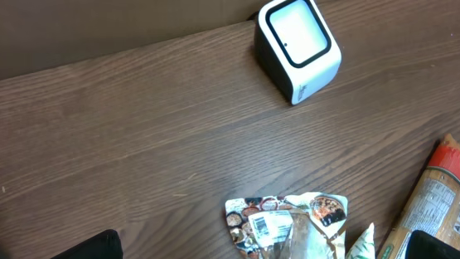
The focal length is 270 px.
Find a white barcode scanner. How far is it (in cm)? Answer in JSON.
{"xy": [297, 53], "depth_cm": 35.1}
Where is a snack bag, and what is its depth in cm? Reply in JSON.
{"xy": [287, 229], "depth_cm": 31.3}
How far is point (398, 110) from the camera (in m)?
0.42
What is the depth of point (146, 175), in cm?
35.9
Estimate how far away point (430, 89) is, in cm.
44.2
